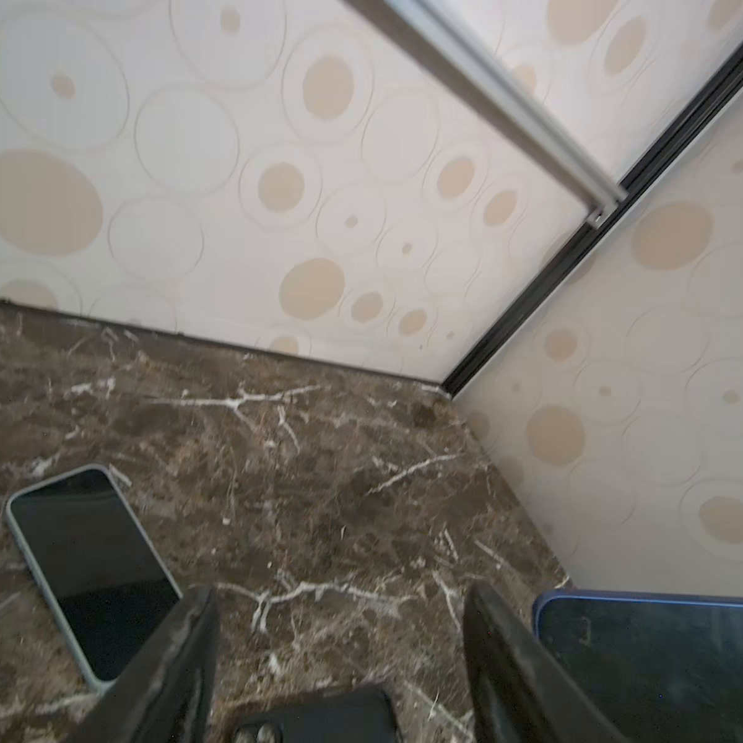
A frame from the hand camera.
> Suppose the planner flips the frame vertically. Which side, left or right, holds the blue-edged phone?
right
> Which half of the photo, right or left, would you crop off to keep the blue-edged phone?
left
